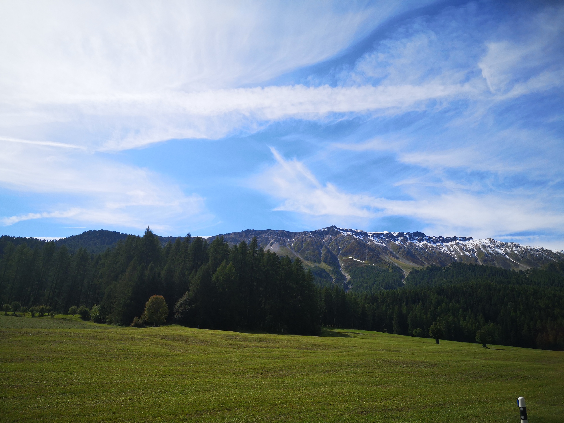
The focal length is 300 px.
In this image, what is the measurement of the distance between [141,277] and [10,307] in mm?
30079

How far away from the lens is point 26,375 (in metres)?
18.4

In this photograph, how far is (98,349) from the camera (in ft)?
93.5

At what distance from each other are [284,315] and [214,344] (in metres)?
42.3

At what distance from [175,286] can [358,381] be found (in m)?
62.0

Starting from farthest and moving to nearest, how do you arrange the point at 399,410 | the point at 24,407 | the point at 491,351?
the point at 491,351, the point at 399,410, the point at 24,407

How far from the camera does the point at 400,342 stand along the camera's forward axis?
6000 cm

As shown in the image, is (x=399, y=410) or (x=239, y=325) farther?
(x=239, y=325)

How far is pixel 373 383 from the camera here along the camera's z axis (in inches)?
874

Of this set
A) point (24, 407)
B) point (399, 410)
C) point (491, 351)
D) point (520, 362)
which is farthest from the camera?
point (491, 351)

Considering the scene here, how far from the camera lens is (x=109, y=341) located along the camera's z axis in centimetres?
3397

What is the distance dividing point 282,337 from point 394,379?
103ft

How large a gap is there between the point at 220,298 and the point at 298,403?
187ft

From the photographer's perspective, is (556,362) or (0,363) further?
(556,362)

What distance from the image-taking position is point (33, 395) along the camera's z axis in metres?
15.2

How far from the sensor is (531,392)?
22.9m

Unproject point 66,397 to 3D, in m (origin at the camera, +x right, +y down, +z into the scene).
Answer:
(-10.89, 9.37, 15.35)

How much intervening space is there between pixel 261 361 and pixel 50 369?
16070 millimetres

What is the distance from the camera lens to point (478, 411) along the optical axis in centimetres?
1727

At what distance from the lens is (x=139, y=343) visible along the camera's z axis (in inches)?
1375

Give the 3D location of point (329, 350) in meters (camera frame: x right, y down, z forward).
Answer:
(6.08, 17.86, 39.16)

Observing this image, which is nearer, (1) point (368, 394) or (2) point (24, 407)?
(2) point (24, 407)

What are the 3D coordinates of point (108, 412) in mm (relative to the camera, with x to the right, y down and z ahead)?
(-7852, 9120, 13781)
